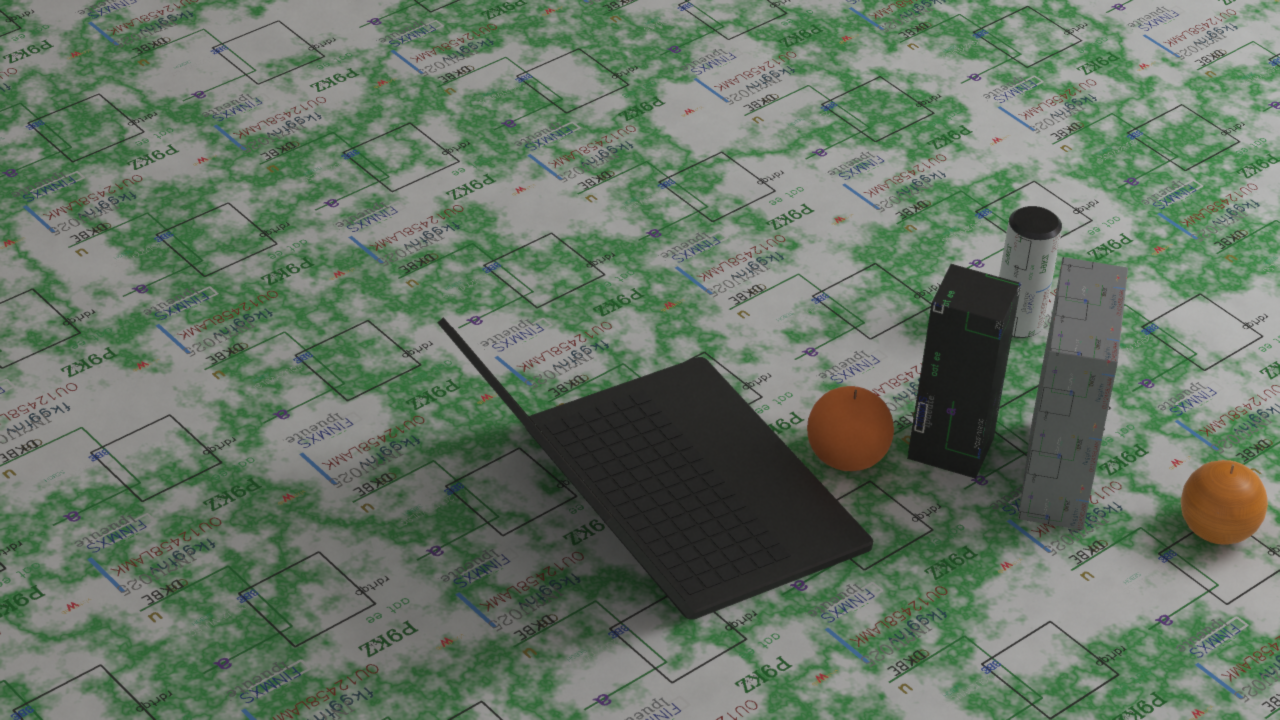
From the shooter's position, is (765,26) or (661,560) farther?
(765,26)

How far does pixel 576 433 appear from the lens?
10.288 ft

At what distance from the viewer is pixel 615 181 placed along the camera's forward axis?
346.7 cm

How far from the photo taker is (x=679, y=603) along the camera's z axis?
2941 millimetres

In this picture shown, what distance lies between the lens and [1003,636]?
117.31 inches

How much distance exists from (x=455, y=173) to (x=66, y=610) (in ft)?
2.46

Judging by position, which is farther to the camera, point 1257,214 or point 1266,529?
point 1257,214

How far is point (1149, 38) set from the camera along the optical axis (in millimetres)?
3738

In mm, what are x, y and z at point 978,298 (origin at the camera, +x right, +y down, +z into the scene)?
(315, -57, 3039)

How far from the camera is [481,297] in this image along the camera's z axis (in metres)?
3.30

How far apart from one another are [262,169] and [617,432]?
0.55 m

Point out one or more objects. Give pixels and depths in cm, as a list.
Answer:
- laptop (692,484): 309.1 cm

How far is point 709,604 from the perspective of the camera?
2.97 metres

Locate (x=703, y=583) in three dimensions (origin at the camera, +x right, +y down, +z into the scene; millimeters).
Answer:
(58, 204, 2989)

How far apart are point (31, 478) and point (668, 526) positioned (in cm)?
59.7

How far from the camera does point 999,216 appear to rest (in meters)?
3.46

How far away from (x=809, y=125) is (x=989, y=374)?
593mm

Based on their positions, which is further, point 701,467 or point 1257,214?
point 1257,214
